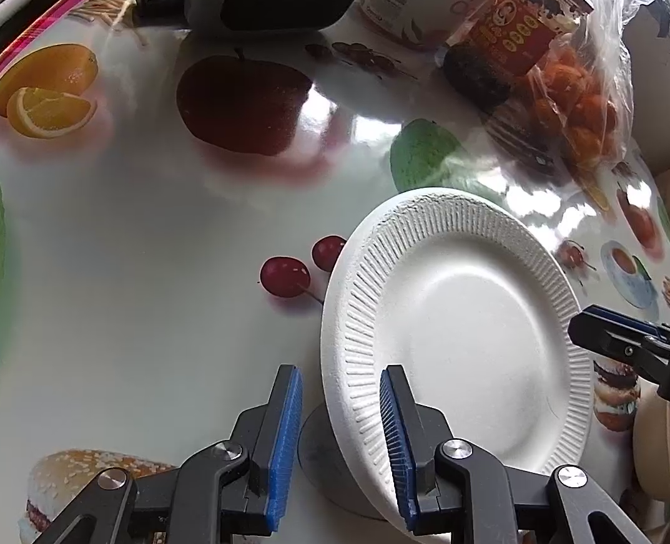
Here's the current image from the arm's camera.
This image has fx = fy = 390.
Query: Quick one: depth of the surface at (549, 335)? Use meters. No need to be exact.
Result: The surface at (549, 335) sits about 0.20 m away.
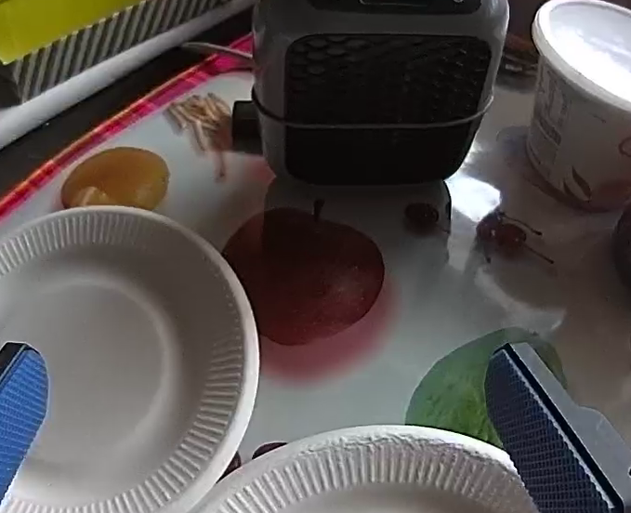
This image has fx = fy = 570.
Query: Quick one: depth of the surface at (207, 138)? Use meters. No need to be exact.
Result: The surface at (207, 138) sits about 0.35 m away.
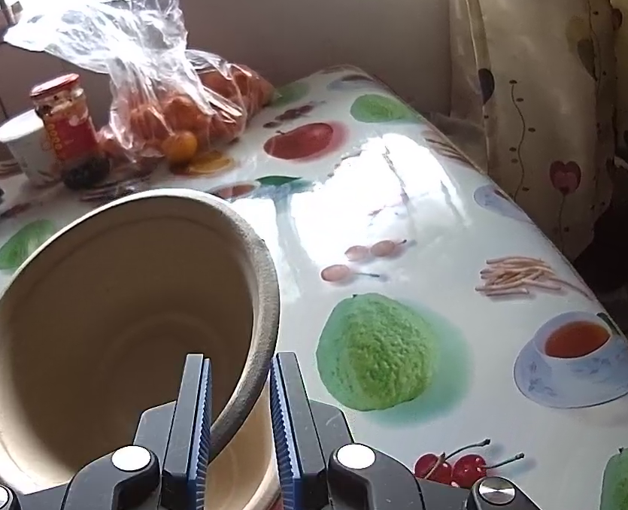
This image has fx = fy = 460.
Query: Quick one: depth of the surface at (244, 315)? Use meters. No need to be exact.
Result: The surface at (244, 315) sits about 0.16 m away.
